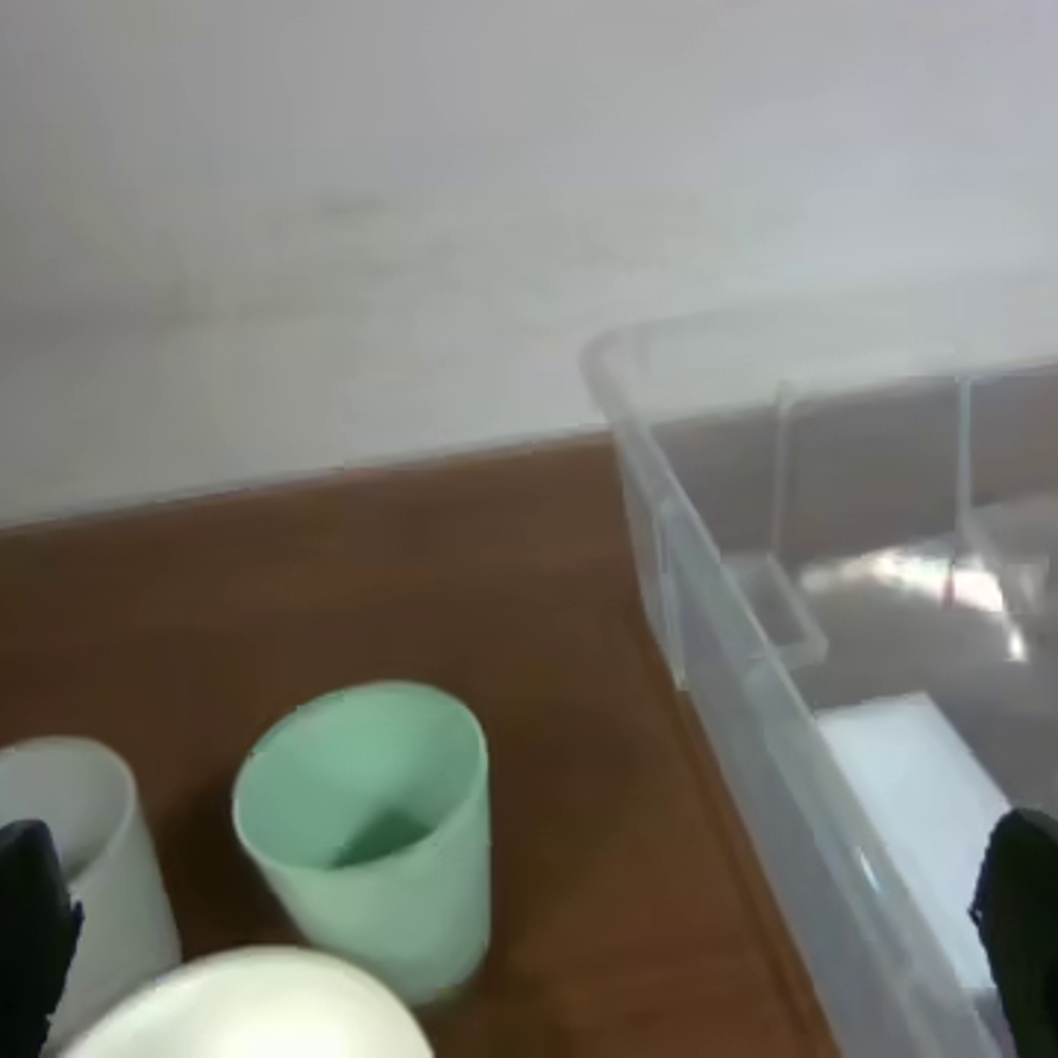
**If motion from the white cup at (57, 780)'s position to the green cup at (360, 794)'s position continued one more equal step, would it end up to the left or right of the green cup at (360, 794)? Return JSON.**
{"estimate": "right"}

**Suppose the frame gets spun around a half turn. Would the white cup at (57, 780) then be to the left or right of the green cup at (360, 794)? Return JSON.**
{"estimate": "right"}

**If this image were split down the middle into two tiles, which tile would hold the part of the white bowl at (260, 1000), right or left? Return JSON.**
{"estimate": "left"}

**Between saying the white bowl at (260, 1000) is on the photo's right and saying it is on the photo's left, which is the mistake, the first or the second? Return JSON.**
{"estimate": "the first"}

